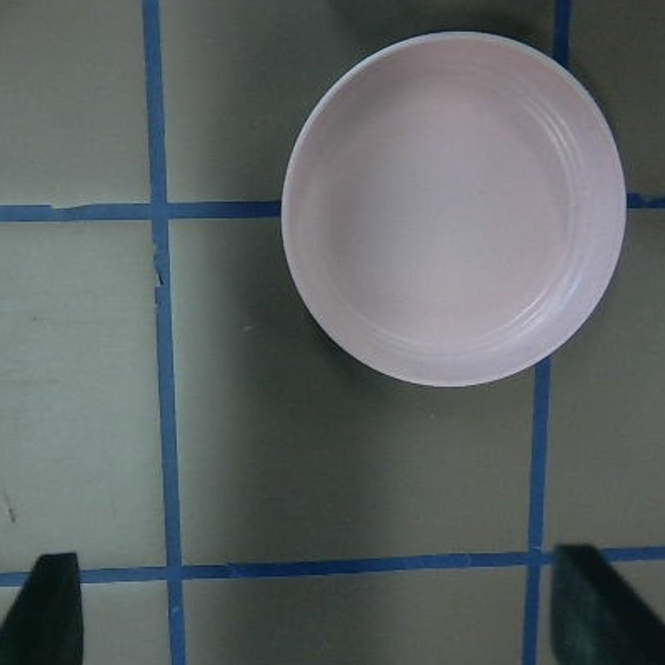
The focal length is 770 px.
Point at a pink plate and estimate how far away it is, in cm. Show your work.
Position in the image: (455, 209)
Edges: (454, 32), (454, 387)
Span in pixels = 387 − 32 = 355 px
Actual span ≈ 20.4 cm
Depth = focal length × actual span ÷ span in pixels = 770 × 20.4 ÷ 355 = 44.2 cm
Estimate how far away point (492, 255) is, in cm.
47.4
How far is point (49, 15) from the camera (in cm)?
44.6
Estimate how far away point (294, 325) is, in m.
0.487
